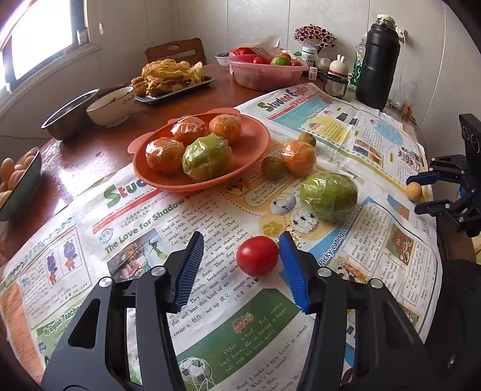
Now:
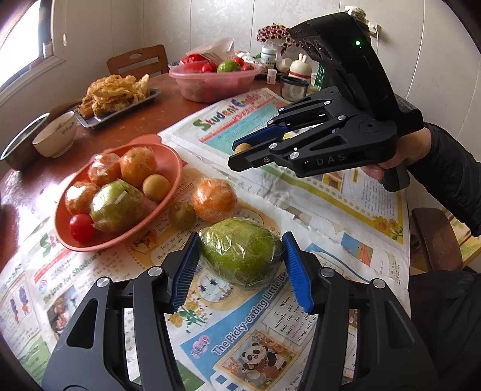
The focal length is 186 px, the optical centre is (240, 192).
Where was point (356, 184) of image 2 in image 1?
[392, 163]
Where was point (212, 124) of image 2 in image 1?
[274, 107]
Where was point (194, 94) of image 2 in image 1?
[252, 82]
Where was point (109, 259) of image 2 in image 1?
[201, 201]
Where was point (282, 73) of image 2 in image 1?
[322, 71]
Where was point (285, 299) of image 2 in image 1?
[356, 233]
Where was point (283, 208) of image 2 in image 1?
[344, 171]
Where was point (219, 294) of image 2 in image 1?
[309, 227]
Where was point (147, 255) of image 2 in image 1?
[242, 197]
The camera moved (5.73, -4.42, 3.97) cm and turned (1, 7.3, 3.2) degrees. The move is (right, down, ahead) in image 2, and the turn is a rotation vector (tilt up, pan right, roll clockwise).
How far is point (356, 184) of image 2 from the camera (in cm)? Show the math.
Match in image 1: (392, 163)
Lens distortion: too large to triangulate
Estimated depth ≈ 21.1 cm
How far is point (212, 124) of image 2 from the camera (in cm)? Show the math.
Match in image 1: (274, 107)
Lens distortion: too large to triangulate
Estimated depth ≈ 27.7 cm
